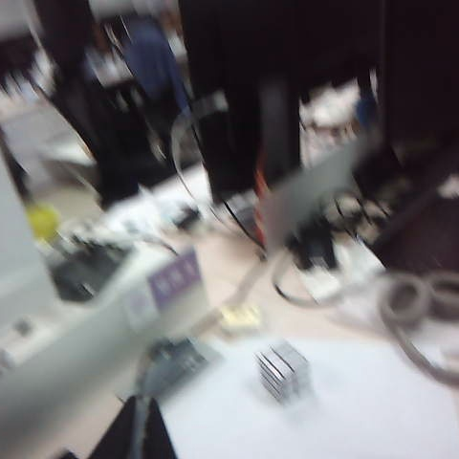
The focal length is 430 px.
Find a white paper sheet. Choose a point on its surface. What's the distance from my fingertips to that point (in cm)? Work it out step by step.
Where the fingertips would meet: at (141, 404), depth ≈ 9.5 cm
White paper sheet: at (370, 406), depth ≈ 64.4 cm
Ahead = object depth - fingertip depth = 64.4 - 9.5 = 54.9 cm
Right of the fingertips ≈ 28.4 cm
Down from the fingertips ≈ 22.2 cm
Straight-line distance = √(ahead² + right² + down²) = √(54.9² + 28.4² + 22.2²) = 65.7 cm
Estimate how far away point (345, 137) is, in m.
1.19
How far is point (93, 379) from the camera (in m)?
0.74
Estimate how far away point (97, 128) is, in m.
2.18
